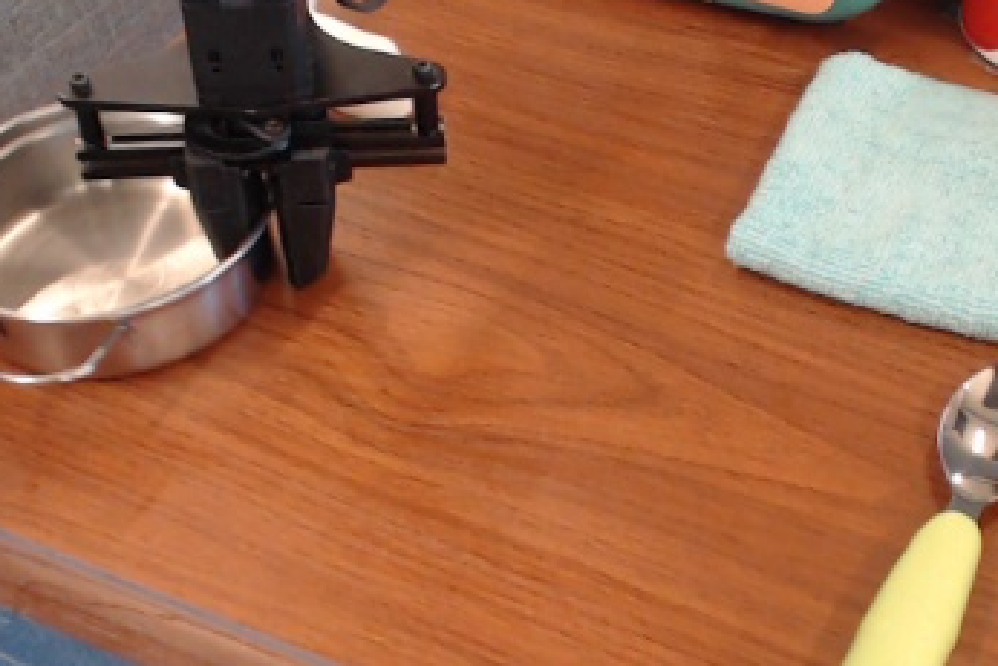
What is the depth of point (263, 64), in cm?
46.1
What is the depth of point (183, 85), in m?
0.473
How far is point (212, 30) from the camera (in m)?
0.452
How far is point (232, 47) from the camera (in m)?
0.456
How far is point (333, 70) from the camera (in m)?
0.483
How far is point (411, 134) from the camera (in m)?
0.494
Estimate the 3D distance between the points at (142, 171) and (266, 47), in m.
0.058
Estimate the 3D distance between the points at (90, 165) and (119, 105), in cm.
2.5
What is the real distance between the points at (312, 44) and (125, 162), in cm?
6.1
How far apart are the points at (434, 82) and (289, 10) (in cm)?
4.7
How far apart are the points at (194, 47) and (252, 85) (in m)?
0.018
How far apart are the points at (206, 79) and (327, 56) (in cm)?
3.9
